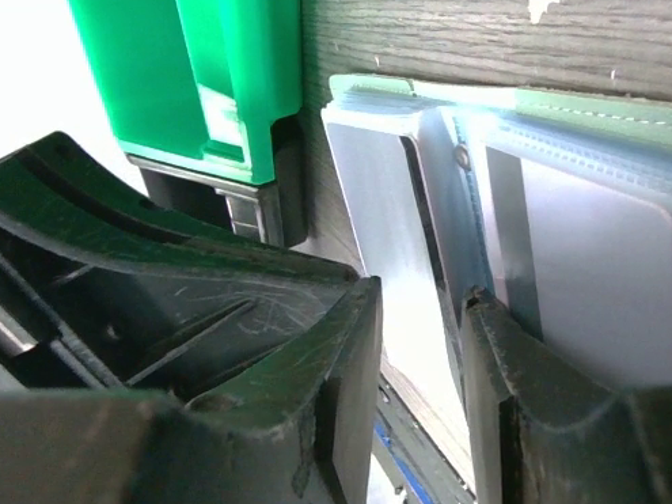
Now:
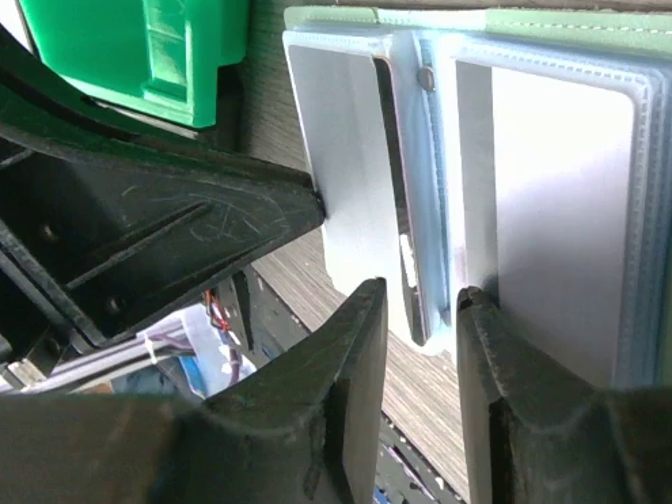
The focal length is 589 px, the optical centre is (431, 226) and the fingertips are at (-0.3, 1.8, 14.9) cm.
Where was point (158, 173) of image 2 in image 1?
[205, 277]
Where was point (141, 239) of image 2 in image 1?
[194, 336]
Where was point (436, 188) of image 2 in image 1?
[481, 270]
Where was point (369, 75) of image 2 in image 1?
[399, 153]
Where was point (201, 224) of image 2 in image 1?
[248, 319]
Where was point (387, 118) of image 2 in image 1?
[419, 199]
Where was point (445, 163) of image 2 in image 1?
[488, 246]
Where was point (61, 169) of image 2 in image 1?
[120, 277]
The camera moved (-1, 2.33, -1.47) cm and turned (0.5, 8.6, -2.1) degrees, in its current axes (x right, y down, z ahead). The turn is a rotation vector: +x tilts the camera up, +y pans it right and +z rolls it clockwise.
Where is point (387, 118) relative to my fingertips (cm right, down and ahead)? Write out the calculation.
In image 1: (419, 199)
Lens distortion: small
With the camera's turn undone = (419, 199) rotated by (-0.5, -8.6, 2.1) degrees = (331, 202)
Shift in y = 202 − 118 = 84 px
Pixels from centre = 202 − 226 = -24 px
Depth = (focal length × move down − pixels from centre × move ahead) / shift = (589 × 2.33 − (-24) × (-1.47)) / 84 = (1372.37 − 35.28) / 84 = 1337.09 / 84 = 15.9 cm
Right of the camera = (x − centre x) × depth / focal length = (387 − 431) × 15.9 / 589 = -1.2 cm
Down from the camera = (y − centre y) × depth / focal length = (118 − 226) × 15.9 / 589 = -2.9 cm
Offset = (right, down, depth) − fingertips = (-1.2, -2.9, 15.9) − (-0.3, 1.8, 14.9) = (-0.9, -4.7, 1.0) cm
Would the fingertips close on that exact spot? no
